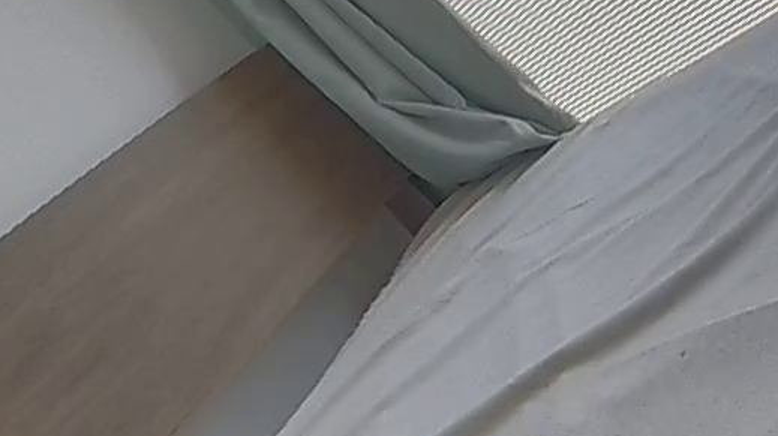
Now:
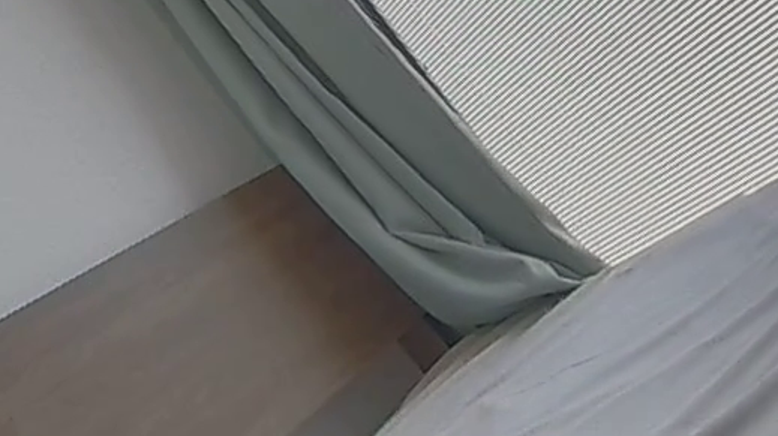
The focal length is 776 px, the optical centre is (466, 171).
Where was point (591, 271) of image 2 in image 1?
[567, 127]
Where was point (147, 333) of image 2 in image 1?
[163, 215]
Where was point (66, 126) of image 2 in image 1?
[55, 26]
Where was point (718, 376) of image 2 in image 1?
[715, 203]
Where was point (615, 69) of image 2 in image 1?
out of view
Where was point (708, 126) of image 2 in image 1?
out of view
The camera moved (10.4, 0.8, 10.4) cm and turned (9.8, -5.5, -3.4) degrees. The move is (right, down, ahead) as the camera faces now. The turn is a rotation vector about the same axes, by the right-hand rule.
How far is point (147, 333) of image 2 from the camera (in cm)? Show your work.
Same point in image 1: (163, 215)
Lens distortion: too large to triangulate
Estimated depth ~ 112.2 cm
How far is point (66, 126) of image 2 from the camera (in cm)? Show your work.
Same point in image 1: (55, 26)
Lens distortion: too large to triangulate
Estimated depth ~ 127.7 cm
